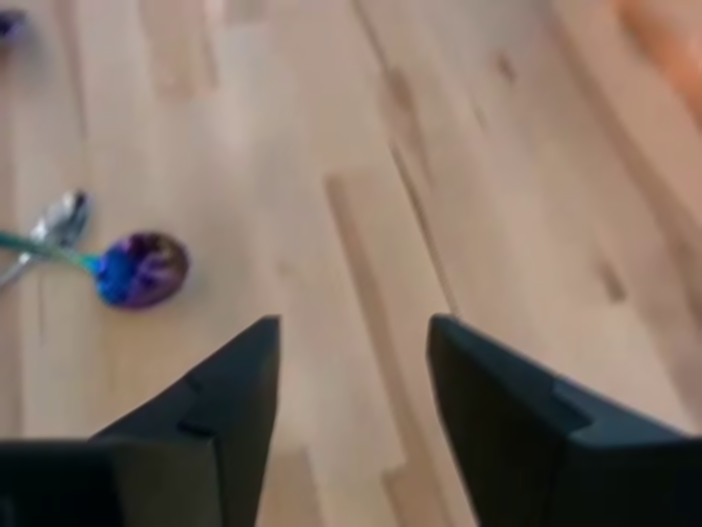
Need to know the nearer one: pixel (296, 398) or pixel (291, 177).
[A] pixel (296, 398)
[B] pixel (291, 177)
[A] pixel (296, 398)
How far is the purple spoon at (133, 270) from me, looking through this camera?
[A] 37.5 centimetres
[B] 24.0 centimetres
[B] 24.0 centimetres
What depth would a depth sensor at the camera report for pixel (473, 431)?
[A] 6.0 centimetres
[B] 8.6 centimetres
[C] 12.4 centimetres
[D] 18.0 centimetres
[B] 8.6 centimetres
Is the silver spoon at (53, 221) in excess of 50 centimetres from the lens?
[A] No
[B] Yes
[A] No
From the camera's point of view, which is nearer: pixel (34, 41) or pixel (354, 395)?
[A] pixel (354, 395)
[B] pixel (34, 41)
[A] pixel (354, 395)
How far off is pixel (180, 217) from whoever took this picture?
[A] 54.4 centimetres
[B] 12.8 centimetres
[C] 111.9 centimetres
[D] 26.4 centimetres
[D] 26.4 centimetres
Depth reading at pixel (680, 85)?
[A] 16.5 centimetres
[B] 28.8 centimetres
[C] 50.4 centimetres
[B] 28.8 centimetres
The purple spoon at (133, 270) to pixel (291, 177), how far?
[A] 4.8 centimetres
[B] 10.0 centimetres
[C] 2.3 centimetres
[B] 10.0 centimetres
